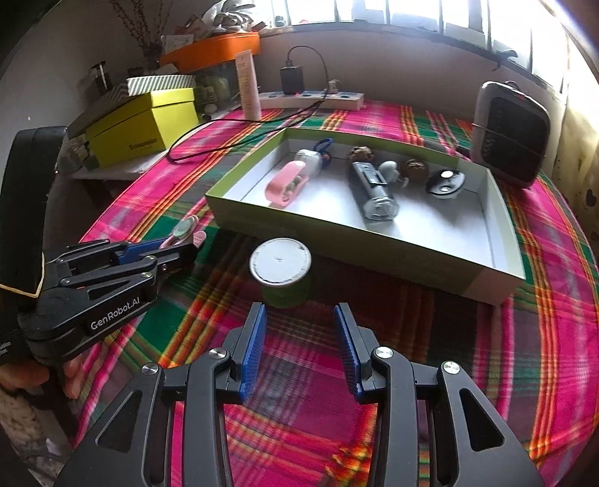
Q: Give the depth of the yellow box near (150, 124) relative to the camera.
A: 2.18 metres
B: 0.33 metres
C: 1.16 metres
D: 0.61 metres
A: B
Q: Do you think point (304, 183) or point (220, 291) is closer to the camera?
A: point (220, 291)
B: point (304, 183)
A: A
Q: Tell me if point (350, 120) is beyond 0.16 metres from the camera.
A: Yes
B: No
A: A
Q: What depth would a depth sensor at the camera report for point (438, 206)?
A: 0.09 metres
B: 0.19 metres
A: B
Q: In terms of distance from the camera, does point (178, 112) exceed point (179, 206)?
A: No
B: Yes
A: B
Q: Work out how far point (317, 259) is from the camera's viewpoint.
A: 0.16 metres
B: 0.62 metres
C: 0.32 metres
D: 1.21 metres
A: A
